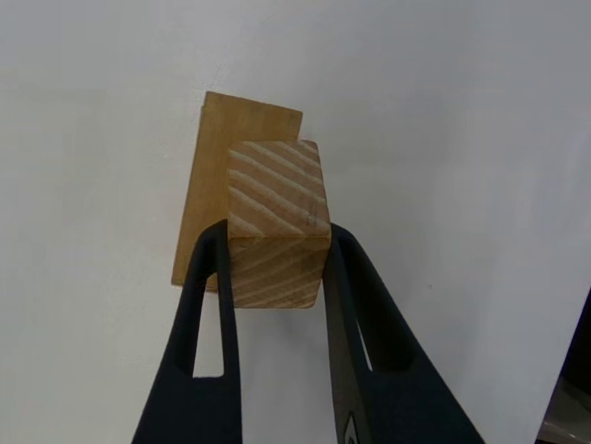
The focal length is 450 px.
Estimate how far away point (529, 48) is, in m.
0.164
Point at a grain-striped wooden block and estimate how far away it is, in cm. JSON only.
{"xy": [278, 210], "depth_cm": 11.7}
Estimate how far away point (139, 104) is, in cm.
16.8
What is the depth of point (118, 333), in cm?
18.3
